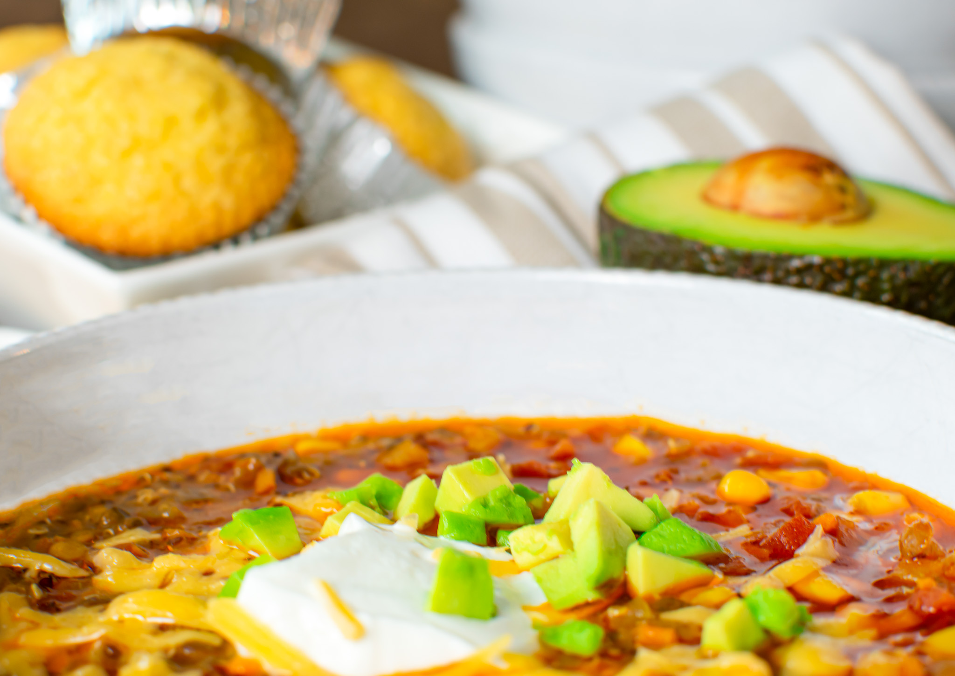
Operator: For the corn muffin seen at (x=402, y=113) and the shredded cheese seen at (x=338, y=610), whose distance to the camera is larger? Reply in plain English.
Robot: Farther: the corn muffin
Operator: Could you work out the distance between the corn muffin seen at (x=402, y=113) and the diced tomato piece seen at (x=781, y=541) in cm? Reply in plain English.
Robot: That's roughly 26.7 centimeters.
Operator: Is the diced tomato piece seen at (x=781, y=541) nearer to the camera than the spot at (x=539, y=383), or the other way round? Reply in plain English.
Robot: Going with the diced tomato piece seen at (x=781, y=541).
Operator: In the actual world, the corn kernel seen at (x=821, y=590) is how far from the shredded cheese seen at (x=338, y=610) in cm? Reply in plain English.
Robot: Approximately 7.3 centimeters.
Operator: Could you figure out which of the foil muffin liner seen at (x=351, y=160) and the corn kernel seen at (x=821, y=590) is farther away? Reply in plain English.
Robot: The farther one is the foil muffin liner.
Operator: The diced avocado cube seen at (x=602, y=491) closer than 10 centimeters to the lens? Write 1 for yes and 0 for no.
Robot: 0
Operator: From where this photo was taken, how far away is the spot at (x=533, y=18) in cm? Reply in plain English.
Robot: 52.7 centimeters from the camera.
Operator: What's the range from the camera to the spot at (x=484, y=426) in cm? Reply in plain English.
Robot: 29.5 centimeters from the camera.
